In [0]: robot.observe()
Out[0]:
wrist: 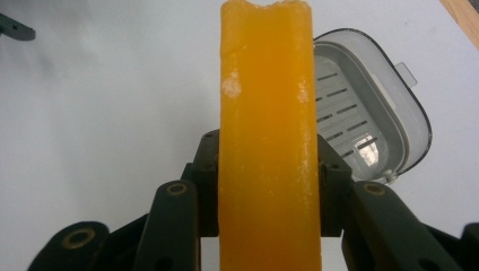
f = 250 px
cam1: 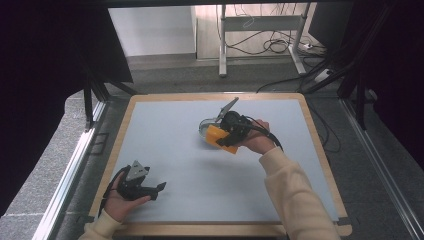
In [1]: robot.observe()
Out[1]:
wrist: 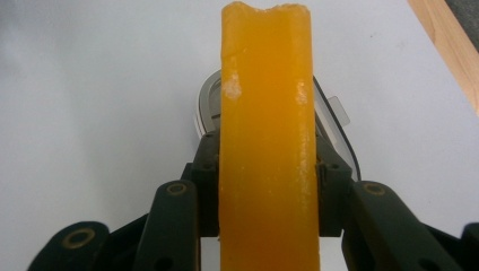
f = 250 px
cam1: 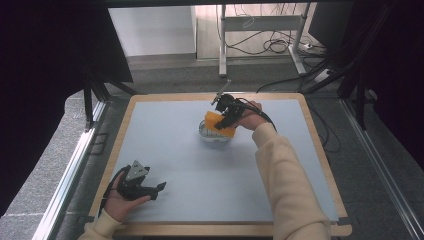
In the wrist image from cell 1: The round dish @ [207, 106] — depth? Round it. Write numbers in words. sixteen centimetres
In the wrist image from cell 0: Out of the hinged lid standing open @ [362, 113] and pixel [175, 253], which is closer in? pixel [175, 253]
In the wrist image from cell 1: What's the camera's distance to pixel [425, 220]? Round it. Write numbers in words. twenty centimetres
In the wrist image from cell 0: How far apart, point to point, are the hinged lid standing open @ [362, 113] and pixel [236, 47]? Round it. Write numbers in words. seventeen centimetres
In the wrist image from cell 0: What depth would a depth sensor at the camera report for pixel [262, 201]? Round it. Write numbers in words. seven centimetres
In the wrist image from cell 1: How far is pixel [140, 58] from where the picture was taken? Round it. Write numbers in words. twenty-two centimetres
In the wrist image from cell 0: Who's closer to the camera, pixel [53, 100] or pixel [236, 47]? pixel [236, 47]
